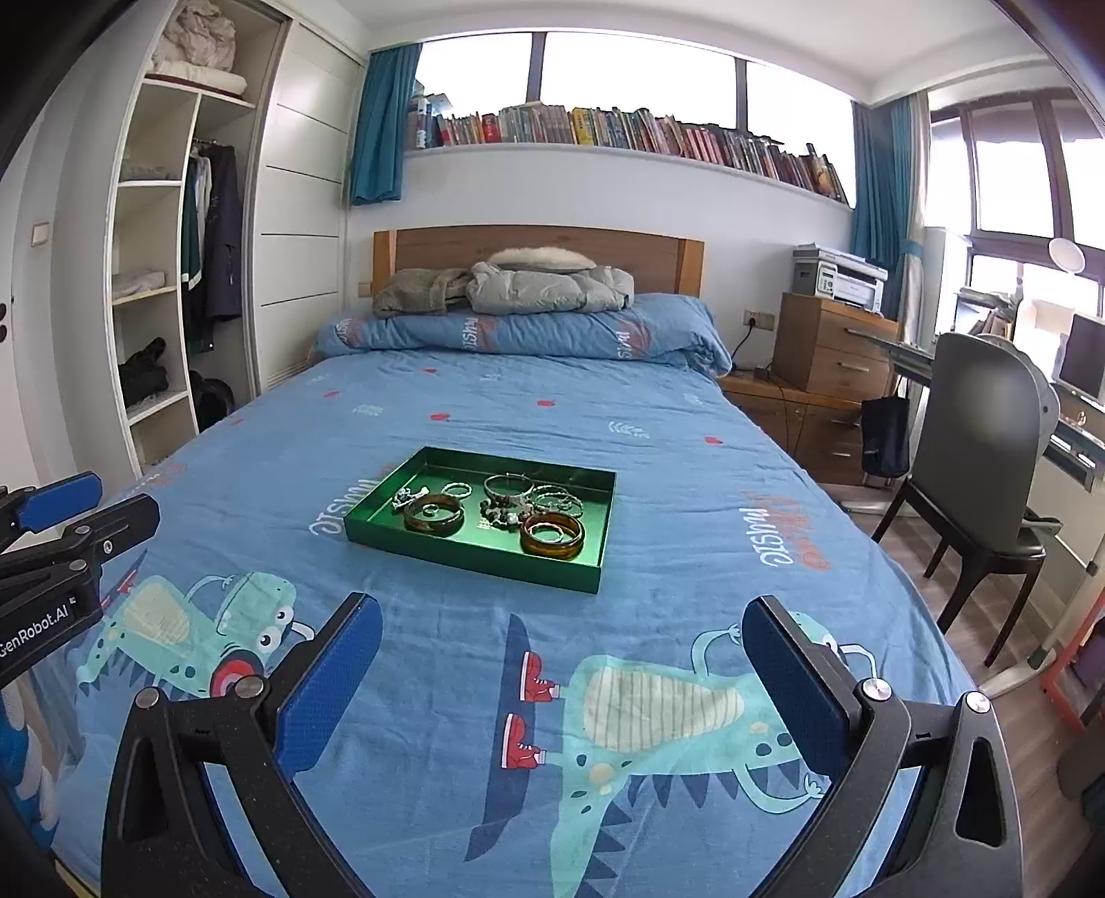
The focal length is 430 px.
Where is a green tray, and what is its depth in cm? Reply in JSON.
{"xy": [416, 472], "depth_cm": 61.7}
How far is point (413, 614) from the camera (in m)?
0.378
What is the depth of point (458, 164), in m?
1.620
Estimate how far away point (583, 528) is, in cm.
53.1
